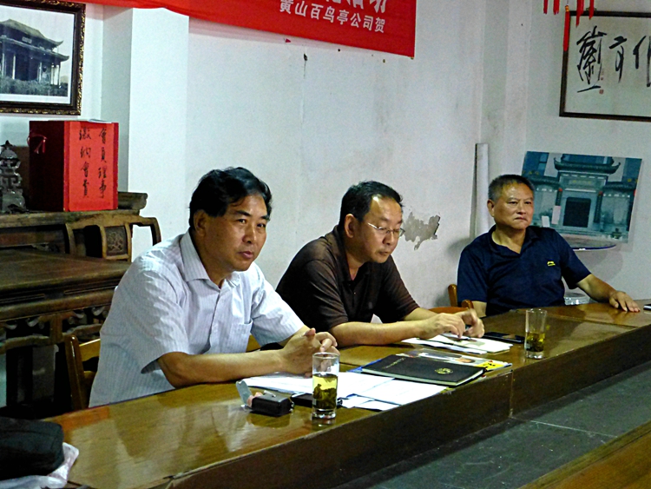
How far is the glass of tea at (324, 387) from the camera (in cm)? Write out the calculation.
Opposite edges: (326, 352), (324, 422)
Real size: about 14.9 cm
Apparent size = sqrt((326 - 324)^2 + (422 - 352)^2) = 70 px
Focal length: about 1240 px
Depth = focal length * real size / apparent size = 1240 * 14.9 / 70 = 263.9 cm
